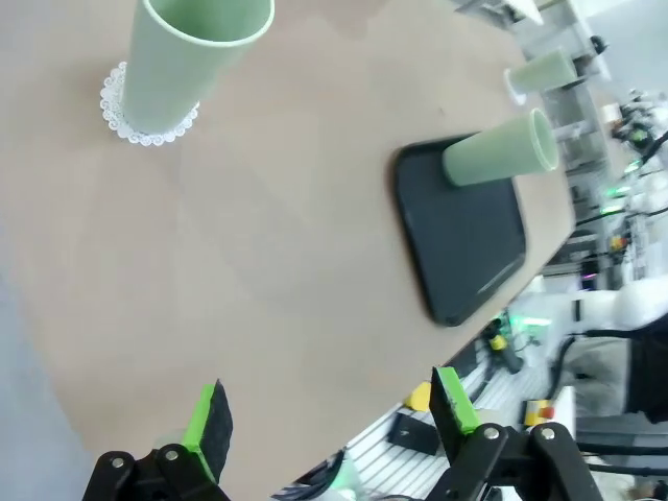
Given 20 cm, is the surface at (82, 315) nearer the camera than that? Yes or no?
no
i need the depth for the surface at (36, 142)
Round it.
23 cm
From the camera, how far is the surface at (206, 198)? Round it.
33 cm
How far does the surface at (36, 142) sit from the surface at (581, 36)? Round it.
405 cm
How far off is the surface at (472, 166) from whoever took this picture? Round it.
52 cm
